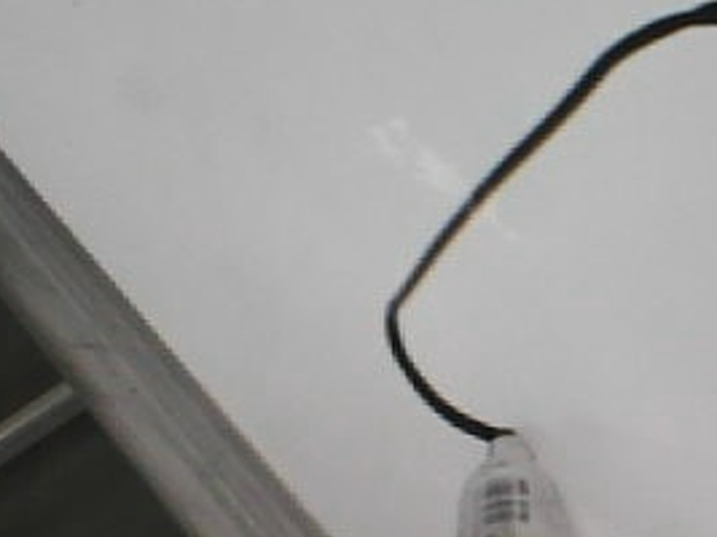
Tell which is farther away: the surface at (x=232, y=366) or the surface at (x=648, y=363). Answer: The surface at (x=232, y=366).
Depth reading at the surface at (x=363, y=232)? Answer: ~22.8 cm.
What's the camera-distance offset of the surface at (x=283, y=111) beyond the surface at (x=522, y=436)? Answer: ~3.2 cm.
What's the camera depth reading for the surface at (x=205, y=17)? Answer: ~25.3 cm.
Checking: how far is the surface at (x=71, y=320) from my camera right now? Answer: ~26.0 cm.
